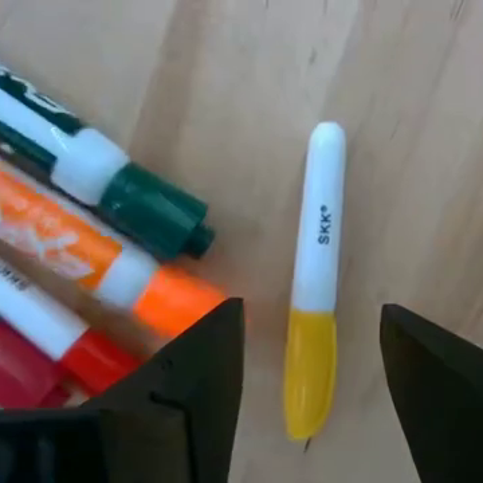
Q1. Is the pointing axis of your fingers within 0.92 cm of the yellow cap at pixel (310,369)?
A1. No.

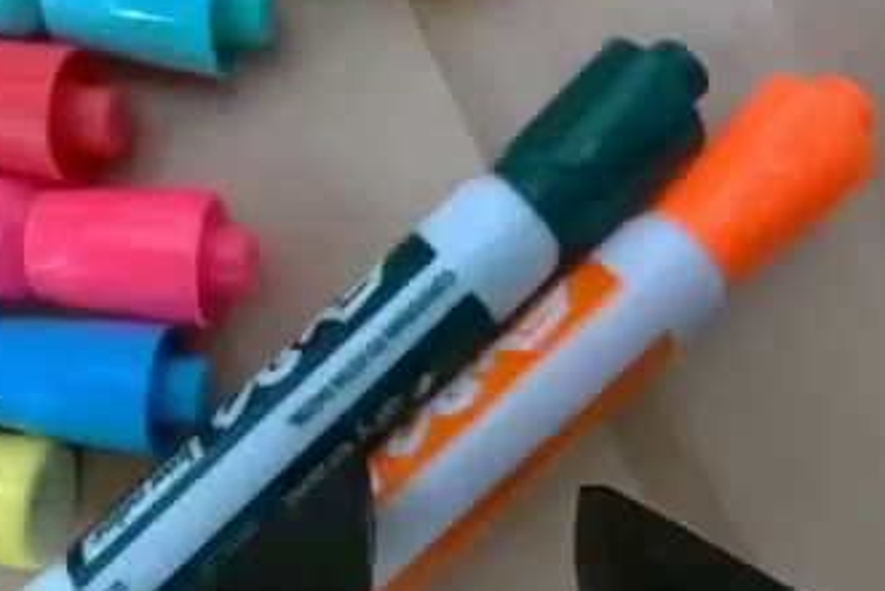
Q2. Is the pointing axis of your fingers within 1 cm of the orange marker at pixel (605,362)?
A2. No.

